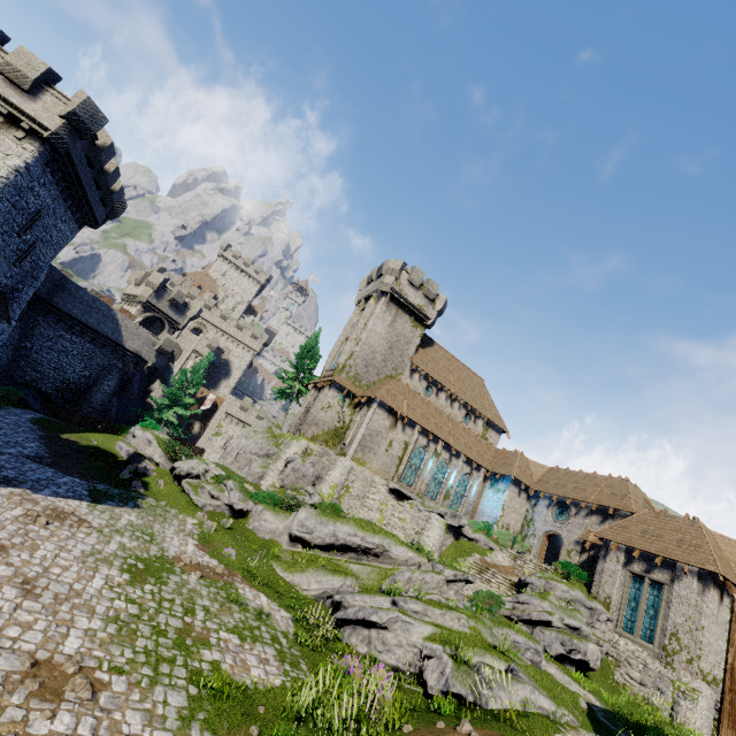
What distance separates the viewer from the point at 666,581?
22.0 meters

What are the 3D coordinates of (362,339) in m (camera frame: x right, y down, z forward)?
(-0.50, -2.72, 35.50)

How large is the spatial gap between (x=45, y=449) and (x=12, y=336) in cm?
1609

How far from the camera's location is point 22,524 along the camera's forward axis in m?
10.3

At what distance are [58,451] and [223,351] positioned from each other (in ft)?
135

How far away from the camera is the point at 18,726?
16.5ft

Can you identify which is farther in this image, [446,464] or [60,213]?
[446,464]

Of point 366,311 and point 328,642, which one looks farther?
point 366,311

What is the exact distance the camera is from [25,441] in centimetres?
1956

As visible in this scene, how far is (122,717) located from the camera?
19.5ft

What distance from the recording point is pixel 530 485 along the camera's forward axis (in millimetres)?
35344

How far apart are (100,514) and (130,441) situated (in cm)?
1605

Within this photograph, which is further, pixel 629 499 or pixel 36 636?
pixel 629 499

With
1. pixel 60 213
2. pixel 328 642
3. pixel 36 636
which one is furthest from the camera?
pixel 60 213

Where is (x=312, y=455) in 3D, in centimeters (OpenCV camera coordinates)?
(-468, 739, 3091)

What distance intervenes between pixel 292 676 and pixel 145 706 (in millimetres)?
4179

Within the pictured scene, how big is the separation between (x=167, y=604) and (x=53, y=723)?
5.00 m

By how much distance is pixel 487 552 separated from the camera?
29.1 m

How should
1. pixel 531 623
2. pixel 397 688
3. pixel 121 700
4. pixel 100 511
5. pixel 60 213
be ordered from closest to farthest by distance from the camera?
pixel 121 700 < pixel 397 688 < pixel 100 511 < pixel 531 623 < pixel 60 213

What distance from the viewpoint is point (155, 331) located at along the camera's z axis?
44.7 m

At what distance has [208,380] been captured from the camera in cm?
6181

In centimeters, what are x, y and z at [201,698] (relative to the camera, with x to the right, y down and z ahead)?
(-327, 651, 725)

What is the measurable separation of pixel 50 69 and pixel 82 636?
85.7 ft
